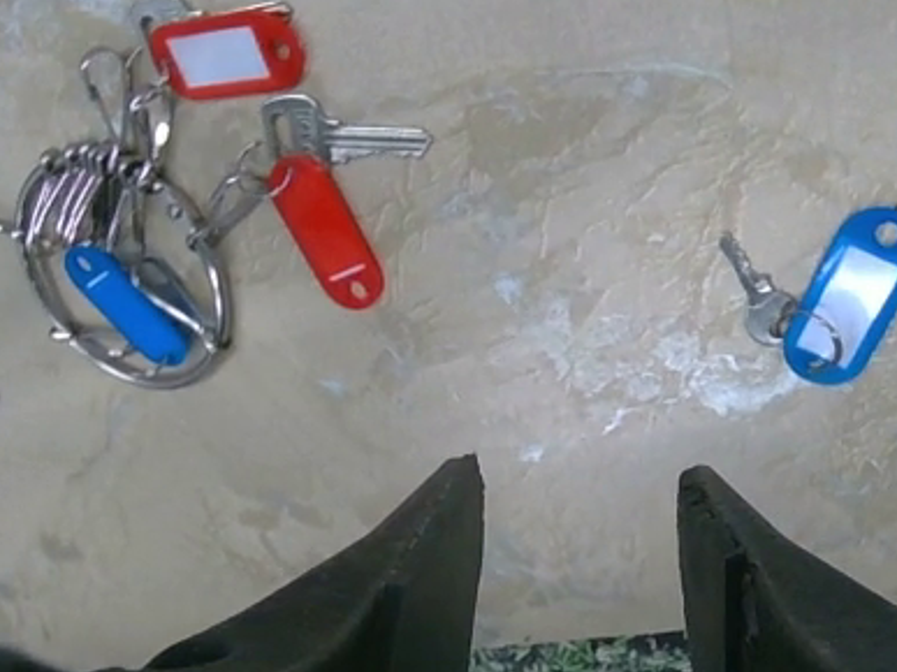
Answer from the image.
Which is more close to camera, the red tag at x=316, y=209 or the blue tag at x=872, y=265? the blue tag
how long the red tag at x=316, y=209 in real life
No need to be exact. 48 mm
